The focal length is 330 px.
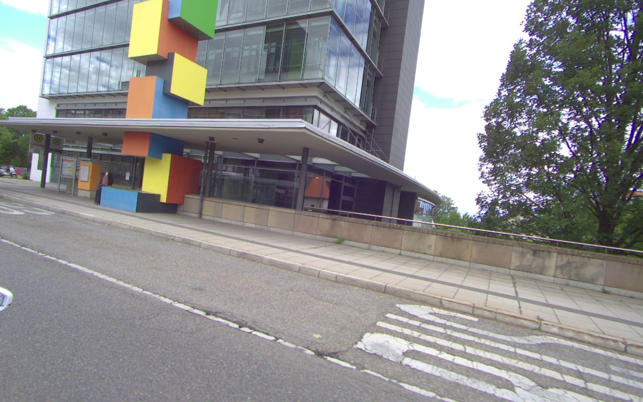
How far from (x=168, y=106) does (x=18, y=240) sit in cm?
856

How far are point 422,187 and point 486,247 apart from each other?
14.8 m

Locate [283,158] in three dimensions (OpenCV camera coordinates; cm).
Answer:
(-208, -258, 1727)

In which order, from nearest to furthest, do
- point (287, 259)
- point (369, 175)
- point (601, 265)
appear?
point (287, 259) → point (601, 265) → point (369, 175)

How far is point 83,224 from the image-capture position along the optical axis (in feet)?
32.5

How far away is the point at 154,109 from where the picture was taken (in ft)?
44.7

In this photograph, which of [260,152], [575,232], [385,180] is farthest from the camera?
[385,180]

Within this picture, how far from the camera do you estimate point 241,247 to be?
8.29m

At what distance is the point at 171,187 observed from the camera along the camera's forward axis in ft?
46.2

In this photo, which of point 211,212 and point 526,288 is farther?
point 211,212

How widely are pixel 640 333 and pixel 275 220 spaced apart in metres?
10.1

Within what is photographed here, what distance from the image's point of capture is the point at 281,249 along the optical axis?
8558mm

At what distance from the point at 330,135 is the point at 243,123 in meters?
3.03

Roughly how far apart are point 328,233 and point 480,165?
9.32 metres

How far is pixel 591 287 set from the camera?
8175 millimetres

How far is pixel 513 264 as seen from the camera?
8934 millimetres

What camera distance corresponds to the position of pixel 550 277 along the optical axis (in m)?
8.55

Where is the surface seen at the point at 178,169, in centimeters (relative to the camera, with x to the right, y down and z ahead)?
(-624, -169, 1429)

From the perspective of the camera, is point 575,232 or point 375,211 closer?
point 575,232

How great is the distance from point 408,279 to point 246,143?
8.73 m

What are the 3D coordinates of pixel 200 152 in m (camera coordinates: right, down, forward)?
(-7.47, -3.37, 20.12)

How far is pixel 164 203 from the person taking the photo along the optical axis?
46.9 ft

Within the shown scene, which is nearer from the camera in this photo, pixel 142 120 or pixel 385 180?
pixel 142 120
